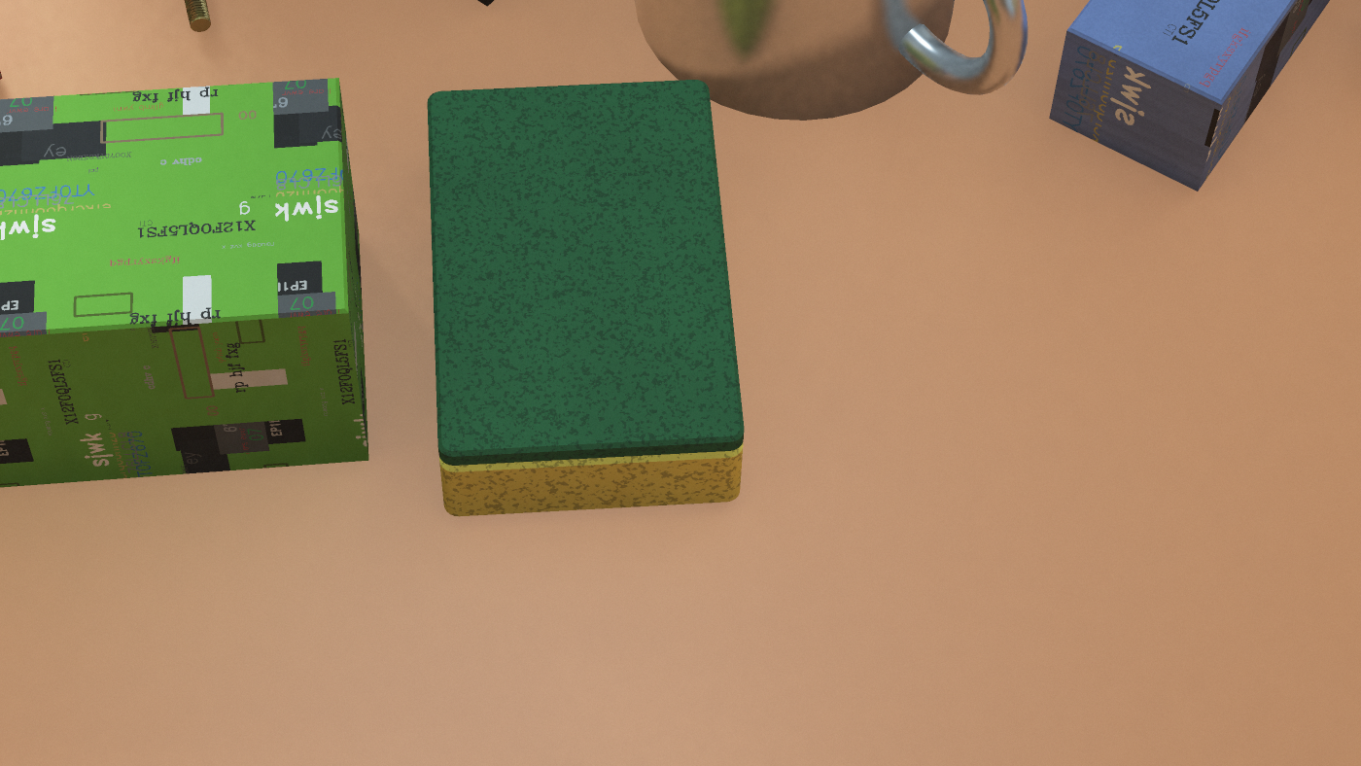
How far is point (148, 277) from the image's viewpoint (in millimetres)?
656

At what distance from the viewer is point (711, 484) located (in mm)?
692

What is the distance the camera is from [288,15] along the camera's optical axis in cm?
78.9

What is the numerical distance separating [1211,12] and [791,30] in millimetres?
112

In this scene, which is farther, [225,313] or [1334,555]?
[1334,555]

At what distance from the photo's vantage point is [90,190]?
0.670 metres

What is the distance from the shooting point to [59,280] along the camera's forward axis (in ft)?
2.151

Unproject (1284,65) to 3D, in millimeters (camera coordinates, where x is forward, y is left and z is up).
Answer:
(784, -169, 89)

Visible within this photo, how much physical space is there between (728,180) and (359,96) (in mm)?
105

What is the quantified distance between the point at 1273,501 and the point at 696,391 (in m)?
0.149

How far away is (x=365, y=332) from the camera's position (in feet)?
2.391

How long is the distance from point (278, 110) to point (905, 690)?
8.18 inches

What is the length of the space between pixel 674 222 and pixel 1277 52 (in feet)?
0.588

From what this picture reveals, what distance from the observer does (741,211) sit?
0.753m

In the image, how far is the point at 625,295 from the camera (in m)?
0.699

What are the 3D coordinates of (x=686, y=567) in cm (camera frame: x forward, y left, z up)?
(69.1, -0.2, -4.5)

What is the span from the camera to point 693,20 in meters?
0.753

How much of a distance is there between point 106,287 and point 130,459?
0.058 meters

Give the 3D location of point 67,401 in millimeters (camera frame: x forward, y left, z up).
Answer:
(671, 147, -5)
